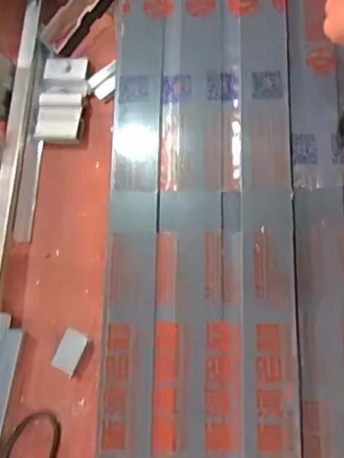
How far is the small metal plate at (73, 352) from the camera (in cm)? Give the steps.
Opposite edges: (80, 331), (60, 372)
Physical span ~ 4.0 cm
Span in pixels = sqrt((80 - 60)**2 + (372 - 331)**2) = 46 px
Focal length ~ 500 px
Depth = focal length * physical span / span in pixels = 500 * 4.0 / 46 = 43.5 cm
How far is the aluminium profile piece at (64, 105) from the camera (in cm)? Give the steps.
Opposite edges: (67, 58), (58, 144)
Physical span ~ 8.3 cm
Span in pixels = sqrt((67 - 58)**2 + (144 - 58)**2) = 86 px
Depth = focal length * physical span / span in pixels = 500 * 8.3 / 86 = 48.3 cm
